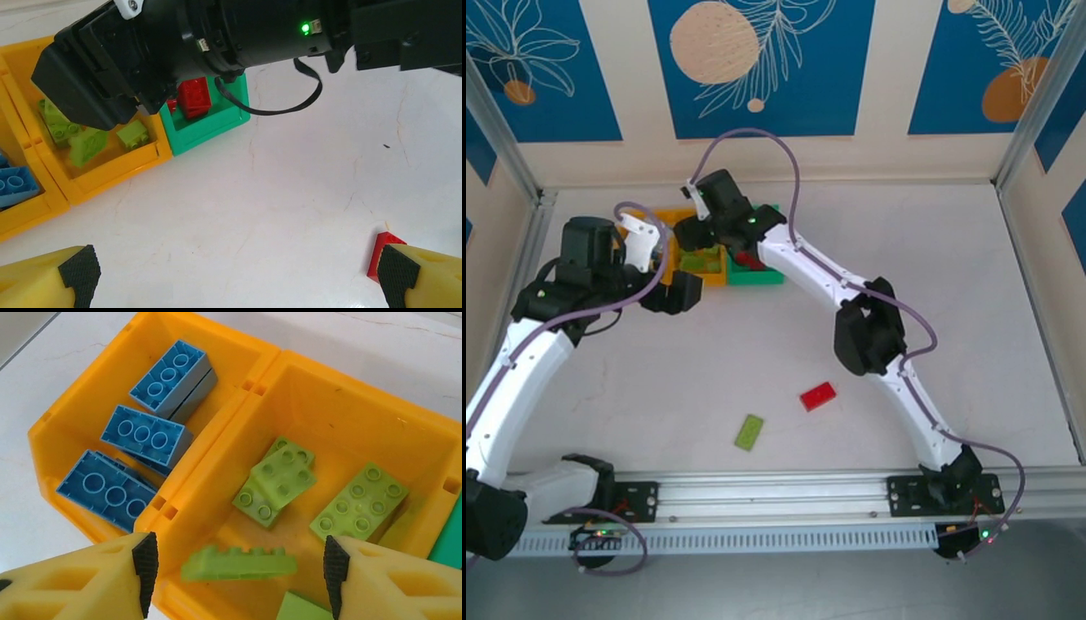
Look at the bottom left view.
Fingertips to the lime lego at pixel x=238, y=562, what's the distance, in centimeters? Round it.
Approx. 10 centimeters.

